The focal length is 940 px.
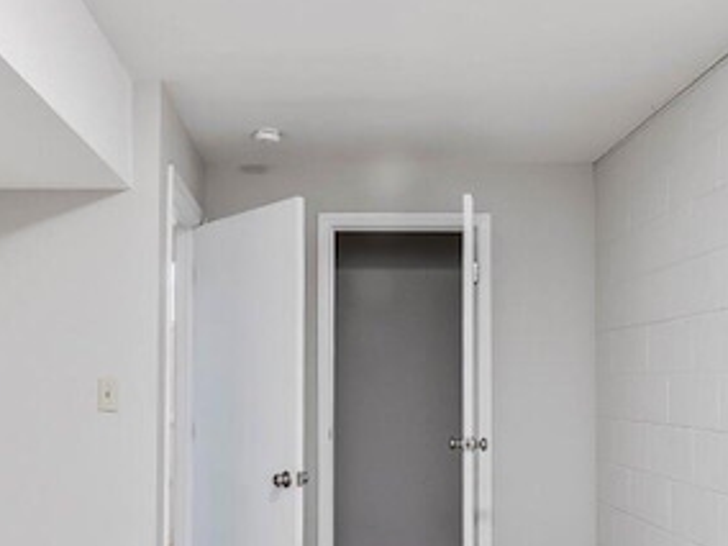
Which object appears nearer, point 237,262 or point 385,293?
point 237,262

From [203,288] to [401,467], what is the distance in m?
2.06

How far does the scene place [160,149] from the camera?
138 inches

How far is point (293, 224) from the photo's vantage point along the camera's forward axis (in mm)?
3842

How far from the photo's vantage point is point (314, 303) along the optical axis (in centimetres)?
467

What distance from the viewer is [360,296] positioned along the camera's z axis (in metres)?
5.91

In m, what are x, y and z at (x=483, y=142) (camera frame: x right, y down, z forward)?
(0.55, -0.59, 4.32)

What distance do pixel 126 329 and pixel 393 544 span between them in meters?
2.95

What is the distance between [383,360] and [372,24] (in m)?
3.20

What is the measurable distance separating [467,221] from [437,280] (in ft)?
6.85

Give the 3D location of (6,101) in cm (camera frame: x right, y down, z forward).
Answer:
(-87, -41, 240)

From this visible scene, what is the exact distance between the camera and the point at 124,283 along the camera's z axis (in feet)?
11.2

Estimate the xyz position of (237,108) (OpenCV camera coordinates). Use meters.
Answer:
(-0.49, -0.64, 3.82)

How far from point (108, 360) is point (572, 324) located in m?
2.32

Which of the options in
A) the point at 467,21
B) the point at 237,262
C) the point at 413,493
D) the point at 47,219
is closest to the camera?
the point at 467,21

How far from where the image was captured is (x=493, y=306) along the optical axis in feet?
15.2

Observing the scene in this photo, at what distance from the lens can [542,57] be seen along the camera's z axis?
320cm

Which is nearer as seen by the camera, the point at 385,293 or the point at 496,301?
the point at 496,301

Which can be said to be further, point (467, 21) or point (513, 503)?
point (513, 503)

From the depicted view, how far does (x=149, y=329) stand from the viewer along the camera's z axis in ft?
11.1

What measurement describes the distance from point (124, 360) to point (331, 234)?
1588 millimetres

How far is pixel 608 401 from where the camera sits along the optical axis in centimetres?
435

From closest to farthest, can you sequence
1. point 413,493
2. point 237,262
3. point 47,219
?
1. point 47,219
2. point 237,262
3. point 413,493
